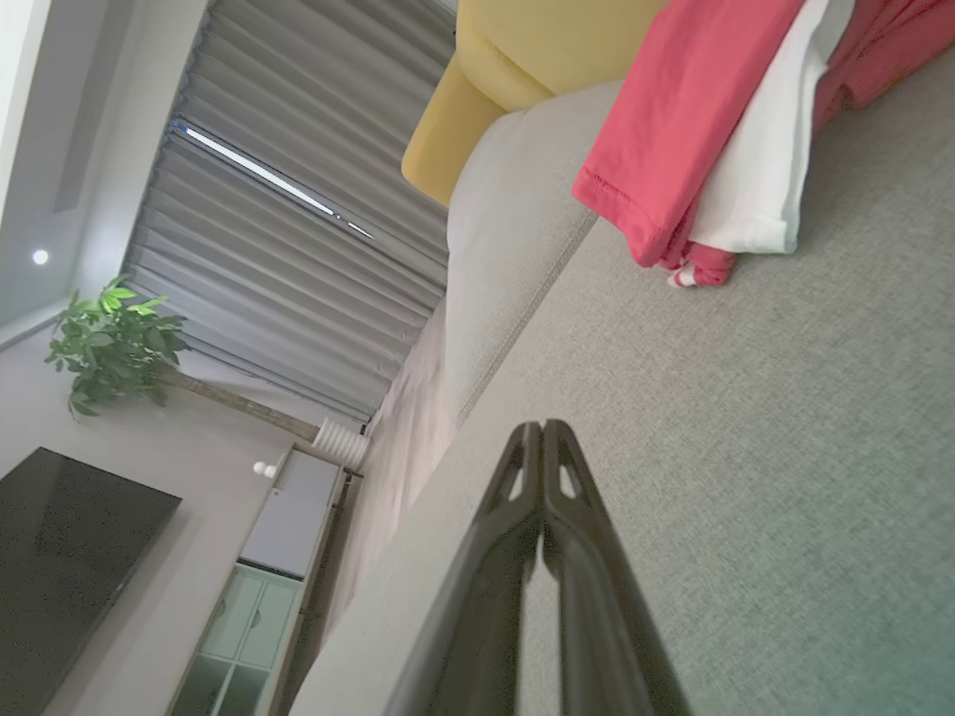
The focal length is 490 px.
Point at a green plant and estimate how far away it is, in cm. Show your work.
Pixel: (113, 343)
Opposite edges: (105, 287), (123, 399)
Size in pixels = sqrt((123 - 105)**2 + (399 - 287)**2) = 113 px
Physical size ~ 67.1 cm
Depth = focal length * physical size / size in pixels = 490 * 67.1 / 113 = 291.0 cm
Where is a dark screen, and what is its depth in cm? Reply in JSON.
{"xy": [20, 567], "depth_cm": 189.5}
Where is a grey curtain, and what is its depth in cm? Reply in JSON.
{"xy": [285, 246], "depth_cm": 338.1}
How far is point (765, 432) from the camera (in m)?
0.17
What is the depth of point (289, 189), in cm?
321.6
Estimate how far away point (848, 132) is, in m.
0.19
